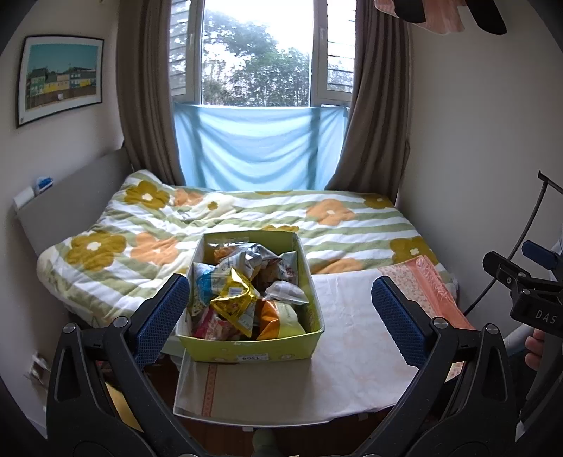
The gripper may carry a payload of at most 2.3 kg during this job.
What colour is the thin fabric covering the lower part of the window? light blue
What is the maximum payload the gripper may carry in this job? 2.3 kg
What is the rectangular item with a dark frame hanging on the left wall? It is a framed picture of a row of colourful buildings.
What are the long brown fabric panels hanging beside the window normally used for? blocking light and giving privacy
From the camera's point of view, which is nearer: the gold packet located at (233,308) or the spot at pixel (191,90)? gold packet located at (233,308)
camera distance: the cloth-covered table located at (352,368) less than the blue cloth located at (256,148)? yep
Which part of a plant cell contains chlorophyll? the chloroplast
